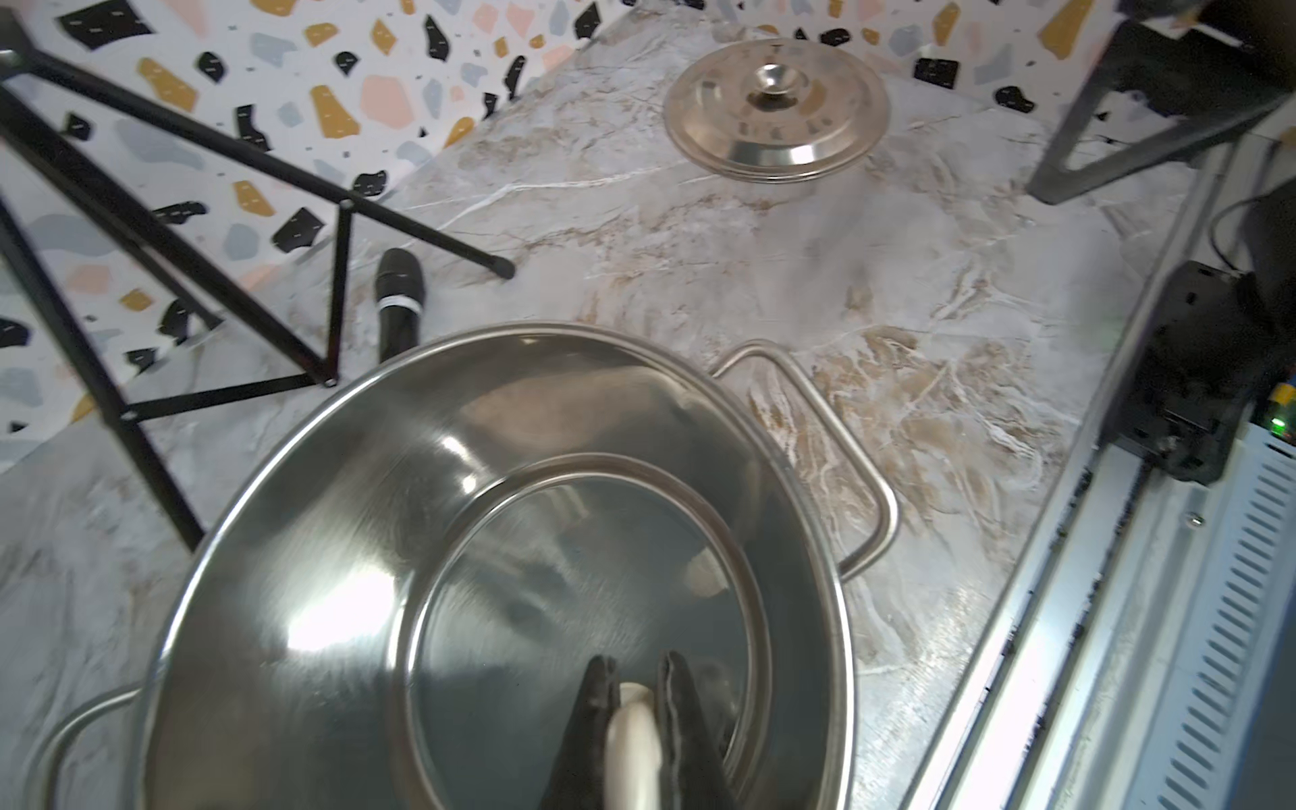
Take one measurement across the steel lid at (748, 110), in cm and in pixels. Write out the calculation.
Actual size ≈ 26.5 cm
Edge pixels: (664, 110), (888, 110)
Apparent size = 888 - 664 = 224 px
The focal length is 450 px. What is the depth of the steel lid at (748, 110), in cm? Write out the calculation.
Depth = focal length * actual size / apparent size = 450 * 26.5 / 224 = 53.2 cm
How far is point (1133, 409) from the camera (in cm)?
34.8
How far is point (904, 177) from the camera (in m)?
0.493
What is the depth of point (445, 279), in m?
0.478
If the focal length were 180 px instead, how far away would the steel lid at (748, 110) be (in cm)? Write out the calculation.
Depth = focal length * actual size / apparent size = 180 * 26.5 / 224 = 21.3 cm
